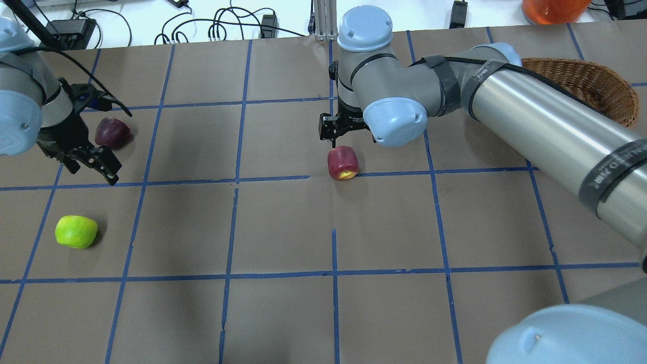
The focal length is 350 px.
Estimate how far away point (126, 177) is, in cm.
91.3
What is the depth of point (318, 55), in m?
1.047
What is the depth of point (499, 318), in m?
0.733
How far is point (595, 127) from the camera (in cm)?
32.5
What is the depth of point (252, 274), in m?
0.796
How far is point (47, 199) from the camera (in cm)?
90.3
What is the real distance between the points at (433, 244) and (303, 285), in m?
0.309
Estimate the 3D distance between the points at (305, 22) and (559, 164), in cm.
105.4
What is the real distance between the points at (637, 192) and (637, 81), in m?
0.921
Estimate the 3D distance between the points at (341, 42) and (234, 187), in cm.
50.0
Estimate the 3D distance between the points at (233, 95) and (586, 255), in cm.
95.2
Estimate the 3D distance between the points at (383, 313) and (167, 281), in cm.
48.6
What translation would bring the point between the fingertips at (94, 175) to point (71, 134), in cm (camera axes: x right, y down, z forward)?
4.0, -6.8, -12.3
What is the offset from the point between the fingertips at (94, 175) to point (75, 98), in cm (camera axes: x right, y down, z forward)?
3.6, -13.3, -10.8
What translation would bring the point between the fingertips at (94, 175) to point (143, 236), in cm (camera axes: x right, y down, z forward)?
3.9, 14.3, 12.0
